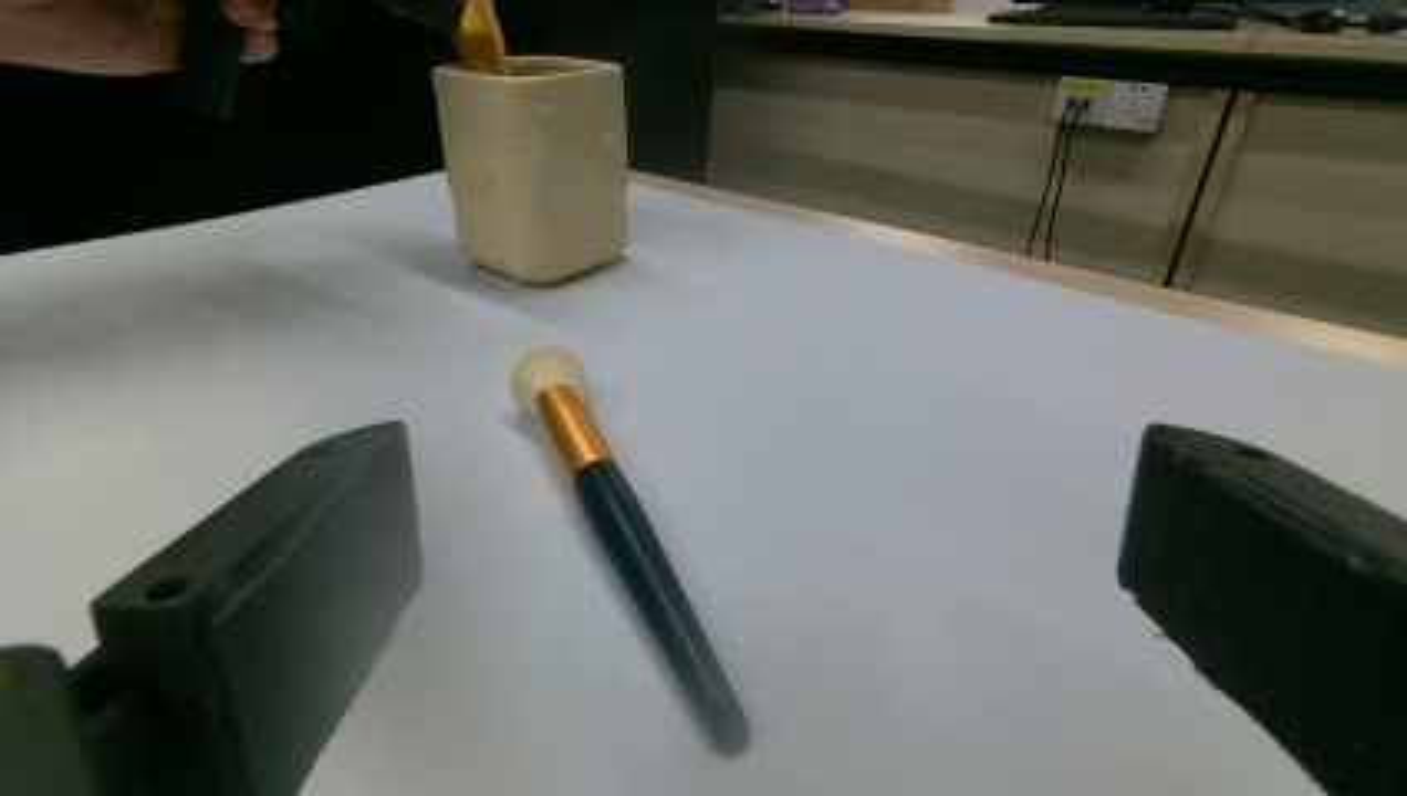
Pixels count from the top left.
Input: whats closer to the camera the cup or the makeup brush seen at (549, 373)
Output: makeup brush
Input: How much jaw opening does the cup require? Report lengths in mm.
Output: 95
